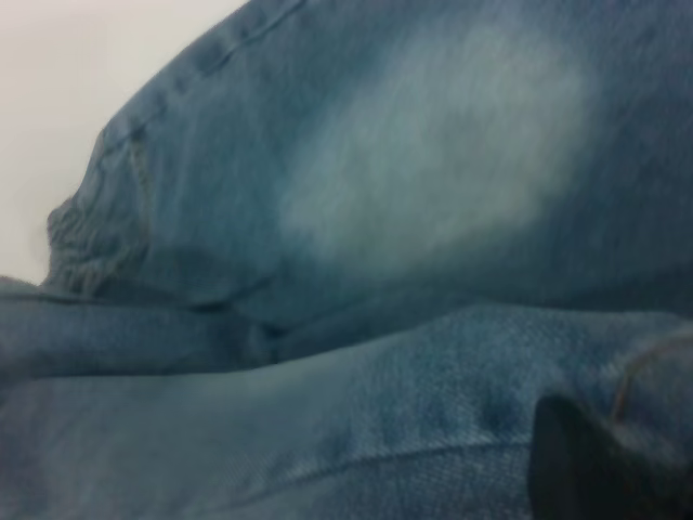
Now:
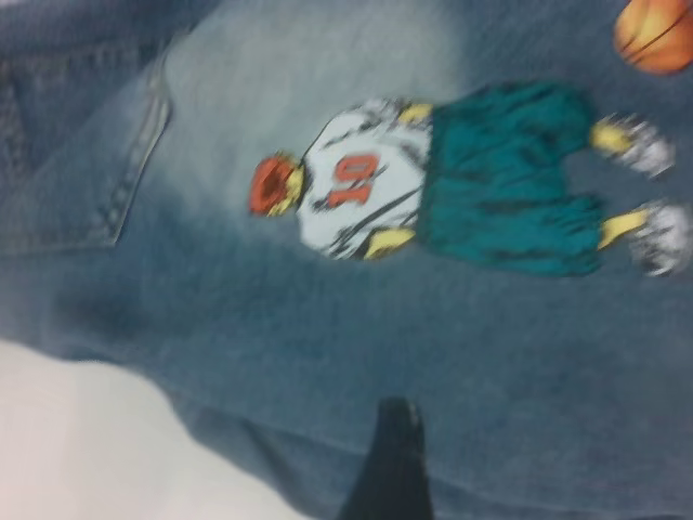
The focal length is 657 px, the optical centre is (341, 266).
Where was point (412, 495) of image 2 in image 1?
on the gripper
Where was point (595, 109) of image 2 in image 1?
out of view
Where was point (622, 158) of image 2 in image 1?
out of view
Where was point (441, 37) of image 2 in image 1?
out of view
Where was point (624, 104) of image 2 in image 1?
out of view
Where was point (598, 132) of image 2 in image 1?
out of view
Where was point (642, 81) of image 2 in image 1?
out of view
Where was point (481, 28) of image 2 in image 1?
out of view
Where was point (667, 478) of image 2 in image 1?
out of view
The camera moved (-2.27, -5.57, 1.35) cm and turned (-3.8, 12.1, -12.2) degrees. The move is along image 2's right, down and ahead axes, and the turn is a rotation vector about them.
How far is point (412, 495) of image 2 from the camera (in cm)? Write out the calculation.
Match in image 1: it moves with the camera, so can't triangulate
Depth ≈ 9.0 cm
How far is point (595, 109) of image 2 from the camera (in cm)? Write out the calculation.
Match in image 1: out of view, so can't triangulate
Depth ≈ 20.6 cm
